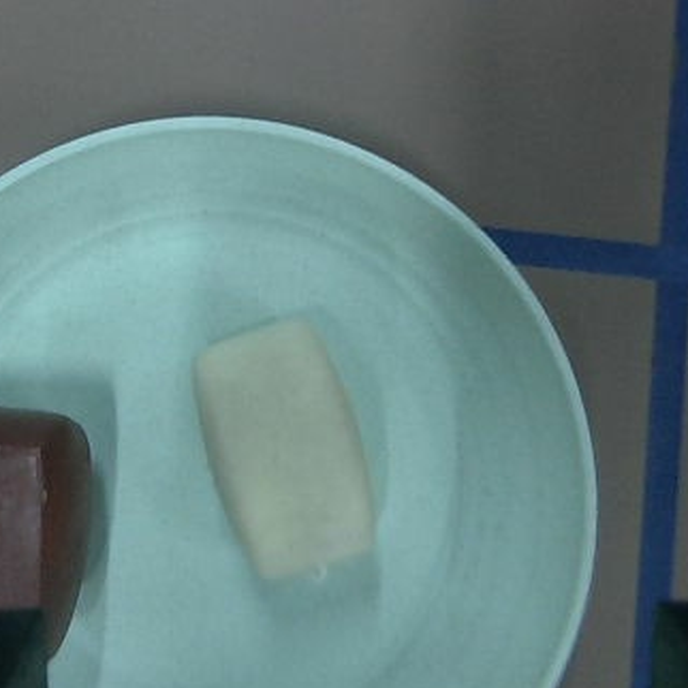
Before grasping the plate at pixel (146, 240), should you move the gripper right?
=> nope
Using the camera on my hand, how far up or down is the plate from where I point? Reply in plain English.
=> In the gripper frame, the plate's up/down displacement from the approach line is 5.5cm up.
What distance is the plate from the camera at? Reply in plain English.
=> From the lens, the plate is about 27.7cm away.
